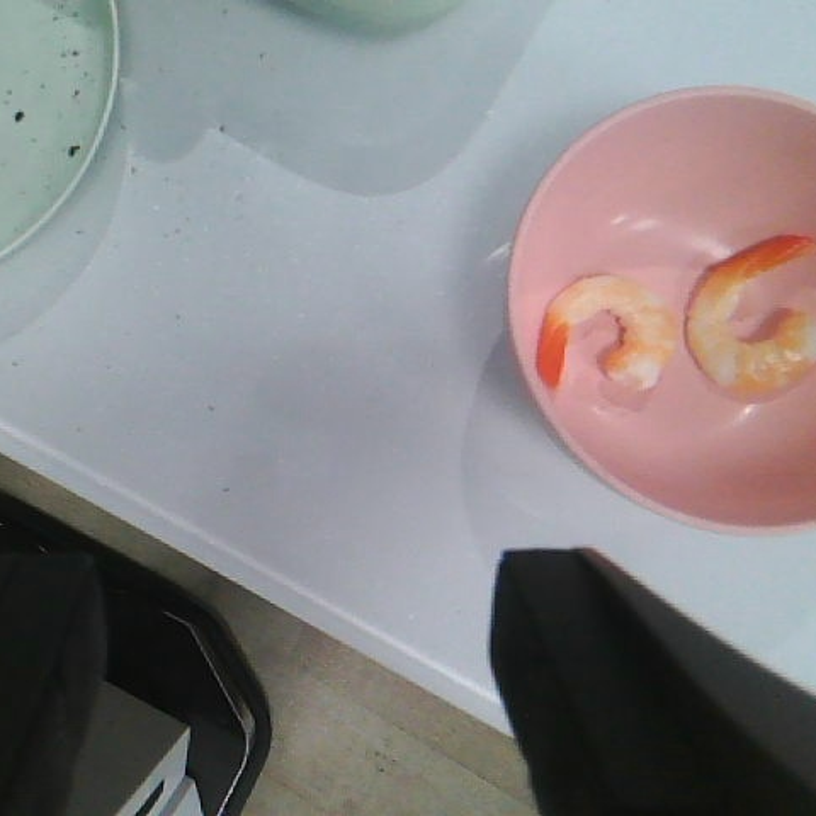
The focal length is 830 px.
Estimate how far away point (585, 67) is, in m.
0.314
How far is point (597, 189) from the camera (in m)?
0.267
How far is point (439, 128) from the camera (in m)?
0.309
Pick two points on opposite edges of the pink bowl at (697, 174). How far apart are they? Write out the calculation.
Physical span ≈ 12.3 cm
Edges: (668, 94), (668, 514)
Span in pixels = 514 - 94 = 420 px
